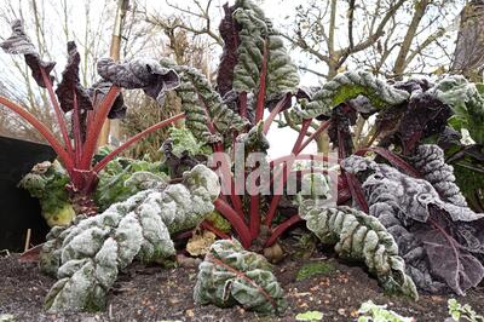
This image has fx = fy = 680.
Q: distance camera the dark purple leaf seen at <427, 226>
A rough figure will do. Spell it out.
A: nine hundred thirty-eight millimetres
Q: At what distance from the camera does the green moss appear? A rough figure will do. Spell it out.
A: nine hundred fifty-six millimetres
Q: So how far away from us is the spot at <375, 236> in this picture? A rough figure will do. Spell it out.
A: eight hundred fifty-four millimetres
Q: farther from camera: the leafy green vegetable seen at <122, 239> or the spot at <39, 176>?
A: the spot at <39, 176>
